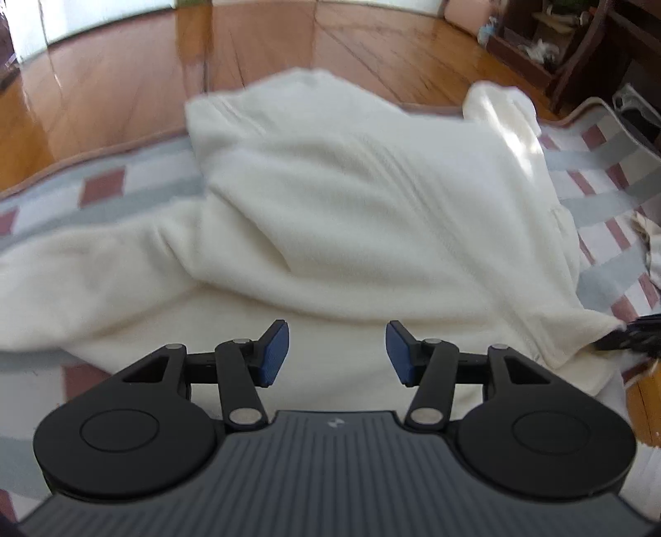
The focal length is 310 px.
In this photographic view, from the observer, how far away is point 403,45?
0.700 meters

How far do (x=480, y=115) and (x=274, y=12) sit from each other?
802 millimetres

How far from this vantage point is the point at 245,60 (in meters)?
0.507

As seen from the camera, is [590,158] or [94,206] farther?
[590,158]

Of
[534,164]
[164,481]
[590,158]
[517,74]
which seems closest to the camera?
[164,481]

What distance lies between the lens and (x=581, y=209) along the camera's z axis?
1.364 ft

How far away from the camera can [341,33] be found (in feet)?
2.209

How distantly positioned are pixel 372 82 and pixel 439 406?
59.5cm

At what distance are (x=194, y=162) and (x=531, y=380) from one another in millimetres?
379

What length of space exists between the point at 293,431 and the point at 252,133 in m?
0.357

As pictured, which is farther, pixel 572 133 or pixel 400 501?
pixel 572 133

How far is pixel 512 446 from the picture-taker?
0.049 meters

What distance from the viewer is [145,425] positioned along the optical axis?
53 millimetres

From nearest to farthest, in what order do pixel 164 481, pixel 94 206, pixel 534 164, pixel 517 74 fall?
pixel 164 481 < pixel 94 206 < pixel 534 164 < pixel 517 74

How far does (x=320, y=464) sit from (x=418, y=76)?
0.725 m

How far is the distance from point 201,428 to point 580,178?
716 mm

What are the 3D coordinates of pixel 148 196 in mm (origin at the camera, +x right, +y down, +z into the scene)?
(-212, -79, 296)

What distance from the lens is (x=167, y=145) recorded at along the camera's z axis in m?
0.342

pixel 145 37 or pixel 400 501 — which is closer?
pixel 400 501

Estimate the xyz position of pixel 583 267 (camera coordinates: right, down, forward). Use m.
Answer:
(0.357, 0.003, 0.341)

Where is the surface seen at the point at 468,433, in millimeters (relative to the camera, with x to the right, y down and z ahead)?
(28, 36, 55)

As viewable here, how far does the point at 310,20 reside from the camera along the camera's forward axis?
71.9cm

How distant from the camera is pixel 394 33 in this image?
0.760 metres
